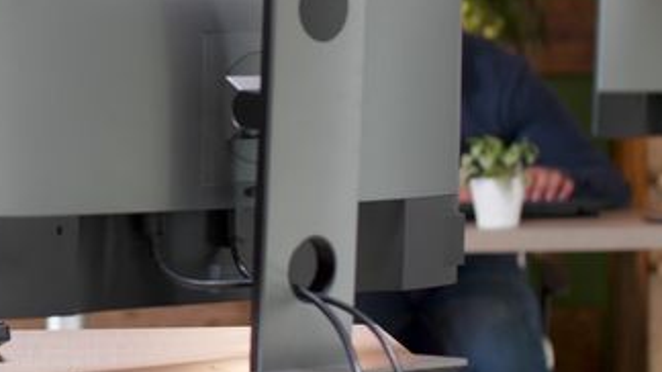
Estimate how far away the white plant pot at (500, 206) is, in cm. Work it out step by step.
Edges: (496, 177), (496, 231)
Real size ≈ 10.7 cm
Size in the image = 231 − 177 = 54 px
Focal length ≈ 2160 px
Depth = focal length × real size ÷ size in the image = 2160 × 10.7 ÷ 54 = 428.0 cm
